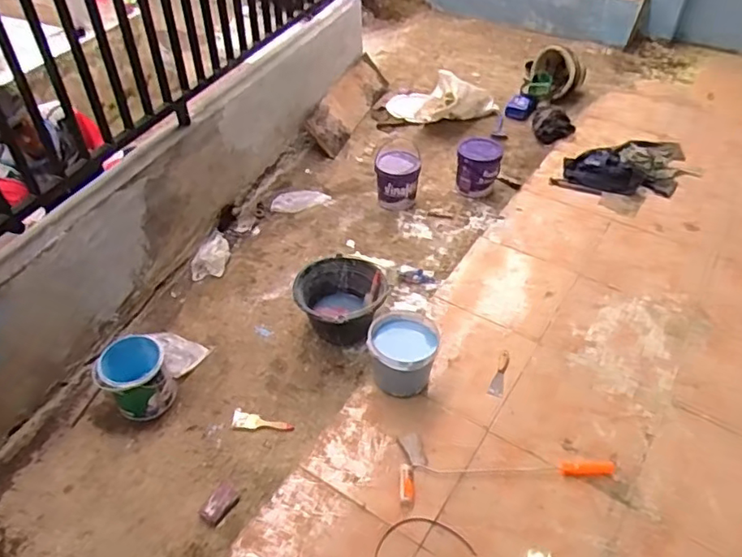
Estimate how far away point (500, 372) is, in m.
1.819
